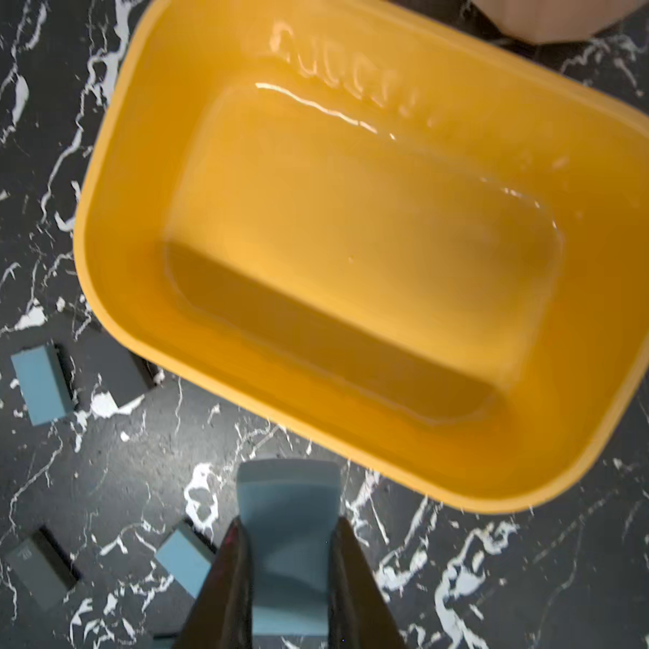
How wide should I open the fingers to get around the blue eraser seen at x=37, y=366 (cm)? 2.7 centimetres
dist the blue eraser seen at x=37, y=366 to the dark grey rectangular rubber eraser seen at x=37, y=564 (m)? 0.124 metres
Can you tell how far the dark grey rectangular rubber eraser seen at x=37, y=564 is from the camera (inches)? 9.4 inches
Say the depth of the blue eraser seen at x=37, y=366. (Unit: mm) 228 millimetres
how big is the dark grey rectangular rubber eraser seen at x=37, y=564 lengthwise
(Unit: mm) 44 millimetres
